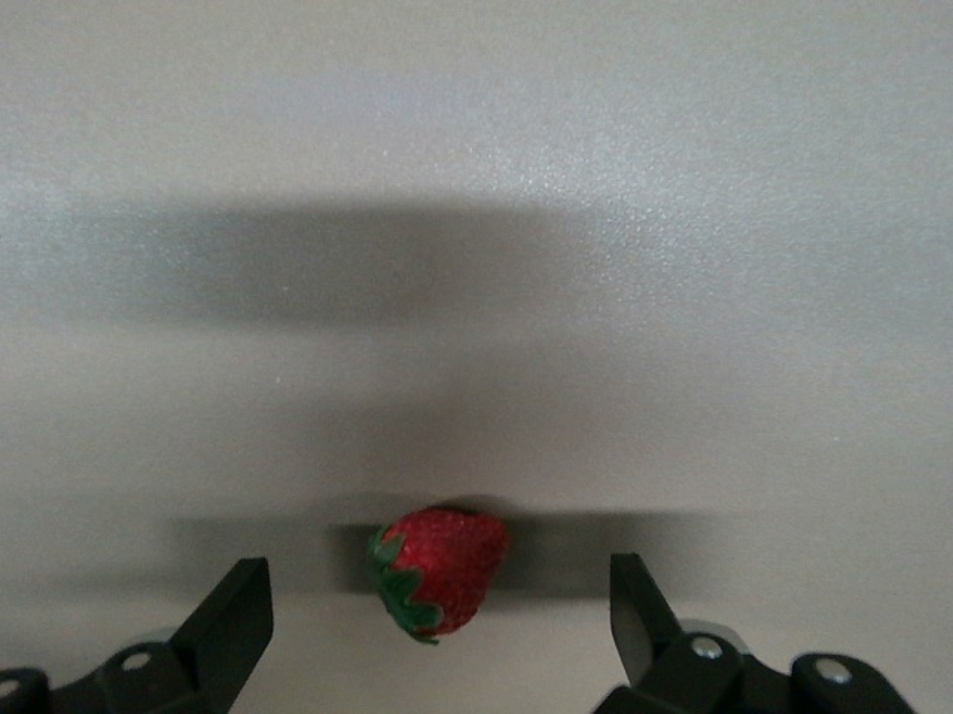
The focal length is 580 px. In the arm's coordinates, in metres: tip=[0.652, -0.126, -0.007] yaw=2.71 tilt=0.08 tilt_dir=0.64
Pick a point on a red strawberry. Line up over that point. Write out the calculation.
Red strawberry: at (435, 561)
Spot straight below the gripper: (442, 568)
Gap right in the picture ≈ 0.000 m
Gap up in the picture ≈ 0.014 m
Picture right, in the arm's axes = (cos(yaw), sin(yaw)) = (cos(2.71), sin(2.71)) = (-0.908, 0.418)
Picture up, in the arm's axes = (-sin(yaw), cos(yaw)) = (-0.418, -0.908)
Move = gap right × picture right + gap up × picture up = 0.000 × (-0.908, 0.418) + 0.014 × (-0.418, -0.908) = (-0.006, -0.013) m
Goal = tip + move = (0.652, -0.126) + (-0.006, -0.013) = (0.646, -0.139) m
Length of the move = √((-0.006)² + (-0.013)²) = 0.014 m
Lined up before the move (within 0.02 m)? 0.014 < 0.02, so yes
